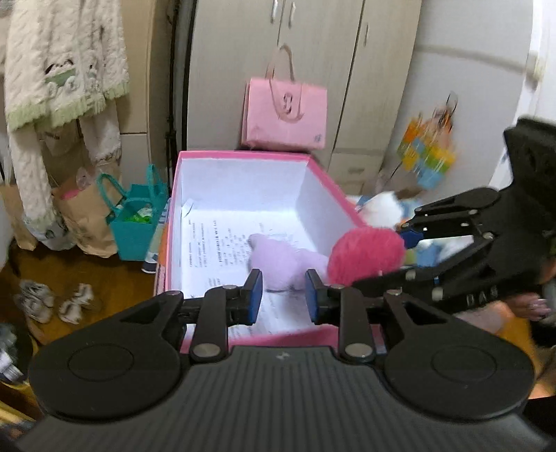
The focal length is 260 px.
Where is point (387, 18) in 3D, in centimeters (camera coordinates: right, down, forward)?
(49.3, -90.3, 86.2)

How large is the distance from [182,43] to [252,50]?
330 mm

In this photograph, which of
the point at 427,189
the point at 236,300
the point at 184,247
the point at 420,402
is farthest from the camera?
the point at 427,189

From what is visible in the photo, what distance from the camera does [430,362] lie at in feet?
0.160

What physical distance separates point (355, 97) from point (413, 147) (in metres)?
0.349

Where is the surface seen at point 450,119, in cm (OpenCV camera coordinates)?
(70.2, -39.4, 85.6)

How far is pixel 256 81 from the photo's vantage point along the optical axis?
875 mm

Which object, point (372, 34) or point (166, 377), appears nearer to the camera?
point (166, 377)

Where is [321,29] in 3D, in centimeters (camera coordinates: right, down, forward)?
(16.4, -75.2, 84.8)

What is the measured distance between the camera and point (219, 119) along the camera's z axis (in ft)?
3.190

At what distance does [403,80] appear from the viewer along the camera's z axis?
108.3 centimetres

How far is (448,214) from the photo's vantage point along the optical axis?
187 mm

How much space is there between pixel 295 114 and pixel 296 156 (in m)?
0.607

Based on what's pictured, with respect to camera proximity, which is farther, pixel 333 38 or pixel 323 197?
pixel 333 38

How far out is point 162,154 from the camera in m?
1.170

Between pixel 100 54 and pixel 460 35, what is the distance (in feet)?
4.703

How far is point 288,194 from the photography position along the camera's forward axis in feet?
1.422

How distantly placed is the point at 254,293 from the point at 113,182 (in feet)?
3.321

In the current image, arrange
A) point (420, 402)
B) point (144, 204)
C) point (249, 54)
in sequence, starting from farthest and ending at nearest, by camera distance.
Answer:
1. point (144, 204)
2. point (249, 54)
3. point (420, 402)

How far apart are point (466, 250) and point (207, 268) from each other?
28.5 centimetres

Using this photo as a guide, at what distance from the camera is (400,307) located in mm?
81

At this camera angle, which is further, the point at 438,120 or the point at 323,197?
the point at 438,120

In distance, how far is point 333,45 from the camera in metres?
0.903
